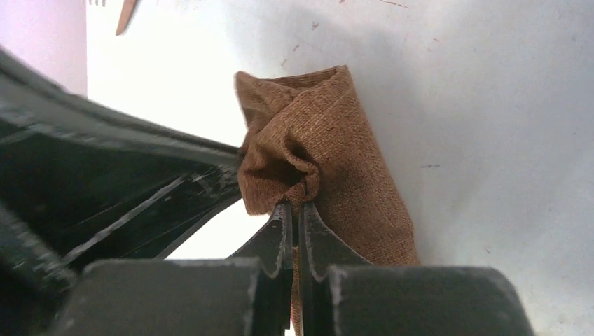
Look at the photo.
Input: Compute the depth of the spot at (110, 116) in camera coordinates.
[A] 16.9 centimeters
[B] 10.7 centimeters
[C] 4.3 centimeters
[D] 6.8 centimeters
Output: [B] 10.7 centimeters
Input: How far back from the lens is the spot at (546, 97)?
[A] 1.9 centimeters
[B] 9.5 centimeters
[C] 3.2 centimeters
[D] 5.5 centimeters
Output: [B] 9.5 centimeters
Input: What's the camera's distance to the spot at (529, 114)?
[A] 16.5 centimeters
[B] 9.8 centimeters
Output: [B] 9.8 centimeters
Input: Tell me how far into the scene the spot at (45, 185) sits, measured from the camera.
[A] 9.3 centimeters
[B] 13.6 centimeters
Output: [A] 9.3 centimeters
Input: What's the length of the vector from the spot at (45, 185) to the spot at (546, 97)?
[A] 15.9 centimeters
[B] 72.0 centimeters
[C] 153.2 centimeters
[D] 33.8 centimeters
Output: [A] 15.9 centimeters
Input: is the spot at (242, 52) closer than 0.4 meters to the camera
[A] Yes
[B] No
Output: [A] Yes
